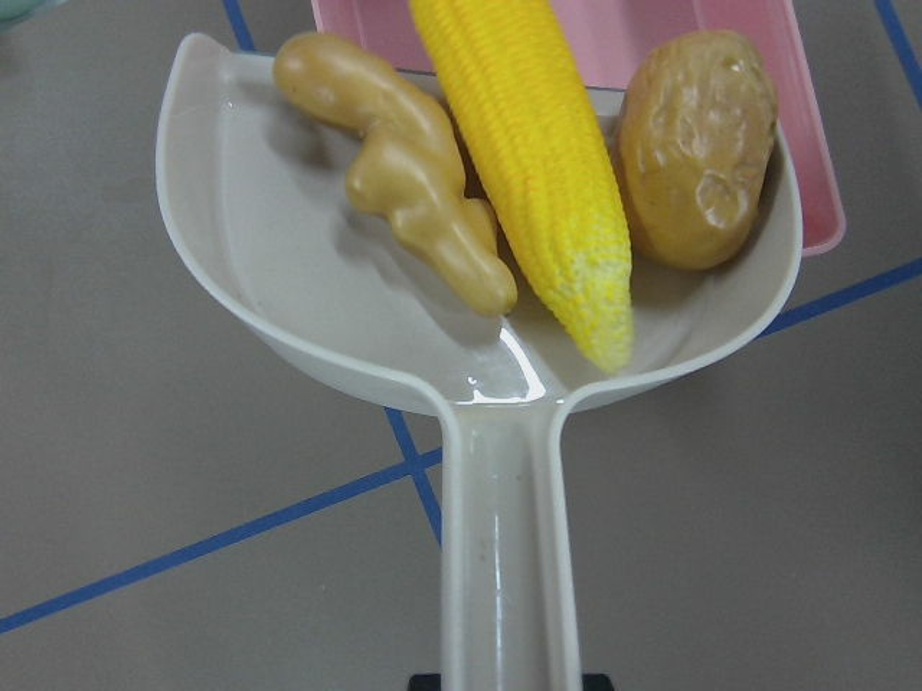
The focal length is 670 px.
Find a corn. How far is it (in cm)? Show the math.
Pixel: (500, 56)
Edge pixels: (489, 196), (604, 147)
Span in pixels = √((604 - 489)² + (196 - 147)²) = 125 px
Physical span ≈ 4.2 cm
Depth = focal length × physical span / span in pixels = 670 × 4.2 / 125 = 22.5 cm
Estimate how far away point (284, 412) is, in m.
0.464
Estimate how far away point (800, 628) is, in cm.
43.6
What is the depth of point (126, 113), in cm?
47.1
